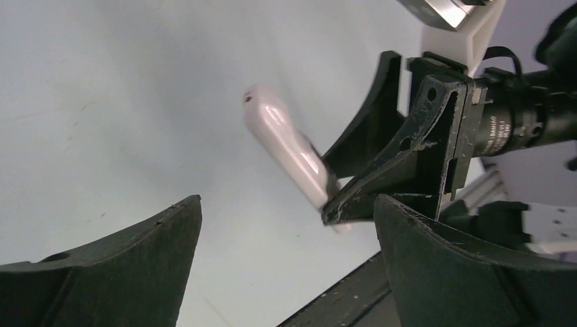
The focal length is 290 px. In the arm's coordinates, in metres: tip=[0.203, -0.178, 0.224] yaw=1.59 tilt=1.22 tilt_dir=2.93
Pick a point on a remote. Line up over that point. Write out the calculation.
Remote: at (286, 146)
Going straight down, the gripper lands at: (188, 228)
Error right in the picture ≈ 0.011 m
Error up in the picture ≈ 0.038 m
Picture right, in the arm's axes = (cos(yaw), sin(yaw)) = (cos(1.59), sin(1.59)) = (-0.019, 1.000)
Picture up, in the arm's axes = (-sin(yaw), cos(yaw)) = (-1.000, -0.019)
Move = error right × picture right + error up × picture up = 0.011 × (-0.019, 1.000) + 0.038 × (-1.000, -0.019) = (-0.038, 0.010) m
Goal = tip + move = (0.203, -0.178) + (-0.038, 0.010) = (0.165, -0.168) m
Length of the move = √((-0.038)² + 0.010²) = 0.039 m
Lined up already (within 0.02 m)? 0.039 ≥ 0.02, so no
